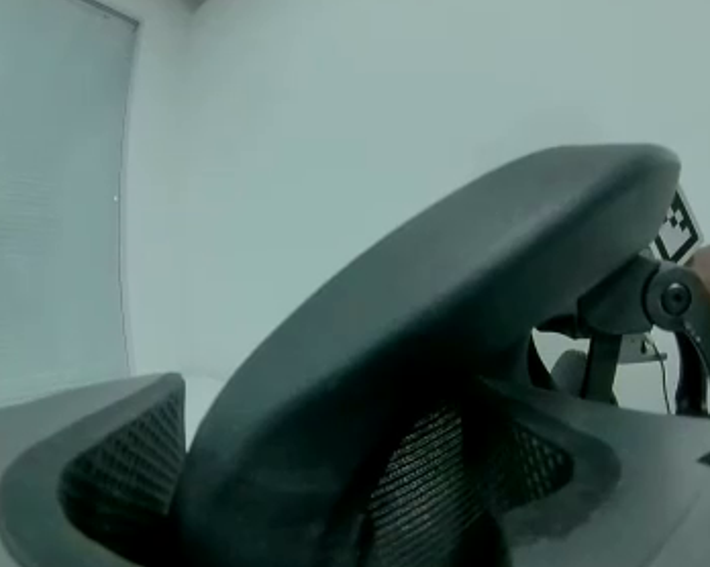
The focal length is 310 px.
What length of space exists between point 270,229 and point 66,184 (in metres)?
0.774

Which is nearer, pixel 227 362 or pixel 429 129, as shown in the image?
pixel 429 129

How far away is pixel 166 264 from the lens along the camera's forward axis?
3.758ft

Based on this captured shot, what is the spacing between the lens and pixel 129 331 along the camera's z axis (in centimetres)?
99.3

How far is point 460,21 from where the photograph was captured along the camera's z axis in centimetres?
63.5

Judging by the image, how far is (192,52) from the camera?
3.829ft

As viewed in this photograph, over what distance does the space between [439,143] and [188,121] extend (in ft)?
3.777

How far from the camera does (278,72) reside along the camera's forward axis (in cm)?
92.6

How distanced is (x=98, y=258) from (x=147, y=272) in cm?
19.8

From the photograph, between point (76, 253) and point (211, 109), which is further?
point (211, 109)

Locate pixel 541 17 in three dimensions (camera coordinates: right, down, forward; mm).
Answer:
(491, -646, 542)

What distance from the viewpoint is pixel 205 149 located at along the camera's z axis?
3.688ft

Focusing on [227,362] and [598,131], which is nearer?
[598,131]

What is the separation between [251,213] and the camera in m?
1.018

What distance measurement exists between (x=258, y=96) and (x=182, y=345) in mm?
1057

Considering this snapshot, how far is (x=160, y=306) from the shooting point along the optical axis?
1.110 m

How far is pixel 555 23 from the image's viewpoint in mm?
531

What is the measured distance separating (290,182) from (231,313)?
53.1 centimetres

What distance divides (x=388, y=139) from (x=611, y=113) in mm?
554

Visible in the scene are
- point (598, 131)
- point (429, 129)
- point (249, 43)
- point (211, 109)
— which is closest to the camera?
point (598, 131)

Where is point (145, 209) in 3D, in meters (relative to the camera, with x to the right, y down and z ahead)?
(-0.843, -0.280, 1.059)

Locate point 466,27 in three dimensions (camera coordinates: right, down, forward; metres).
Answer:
(0.313, -0.668, 0.632)

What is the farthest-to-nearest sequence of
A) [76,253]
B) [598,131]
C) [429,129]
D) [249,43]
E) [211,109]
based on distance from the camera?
[211,109]
[249,43]
[76,253]
[429,129]
[598,131]
